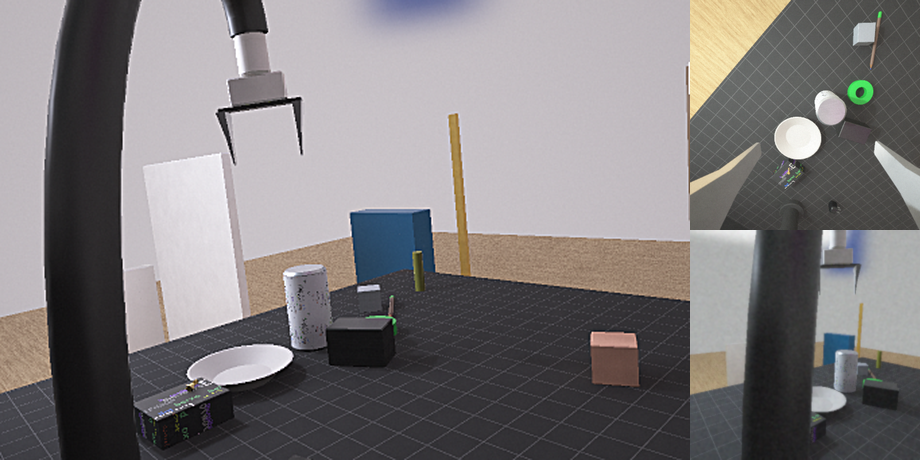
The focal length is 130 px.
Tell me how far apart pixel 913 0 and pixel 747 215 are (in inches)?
33.95

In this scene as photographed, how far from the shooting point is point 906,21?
0.327 metres

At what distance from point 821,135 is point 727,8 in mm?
1100

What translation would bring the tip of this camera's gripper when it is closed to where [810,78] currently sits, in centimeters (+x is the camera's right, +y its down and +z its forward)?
(0.6, -13.2, 26.4)

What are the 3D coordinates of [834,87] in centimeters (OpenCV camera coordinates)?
(8.7, -7.9, 38.4)

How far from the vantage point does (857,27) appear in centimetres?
31.1

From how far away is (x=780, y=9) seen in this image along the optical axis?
0.929 metres

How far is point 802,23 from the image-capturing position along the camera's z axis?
34.4cm

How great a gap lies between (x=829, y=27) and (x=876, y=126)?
0.315 m

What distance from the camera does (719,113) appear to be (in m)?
0.425

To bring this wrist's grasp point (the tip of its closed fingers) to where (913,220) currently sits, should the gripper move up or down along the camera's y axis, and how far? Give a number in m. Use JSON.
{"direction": "down", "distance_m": 0.405}

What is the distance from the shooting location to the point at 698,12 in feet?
3.174

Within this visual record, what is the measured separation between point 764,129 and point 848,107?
0.879ft

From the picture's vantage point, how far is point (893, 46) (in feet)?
1.132

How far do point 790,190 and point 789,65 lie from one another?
43.0cm

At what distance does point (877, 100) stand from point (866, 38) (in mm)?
174

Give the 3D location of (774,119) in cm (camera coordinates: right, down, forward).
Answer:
(-9.1, 1.4, 42.1)

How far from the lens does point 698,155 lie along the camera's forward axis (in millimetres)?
470

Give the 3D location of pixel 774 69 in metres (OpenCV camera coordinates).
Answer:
(-0.082, -0.125, 0.380)

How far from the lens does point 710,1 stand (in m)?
0.945

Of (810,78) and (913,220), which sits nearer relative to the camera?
(810,78)
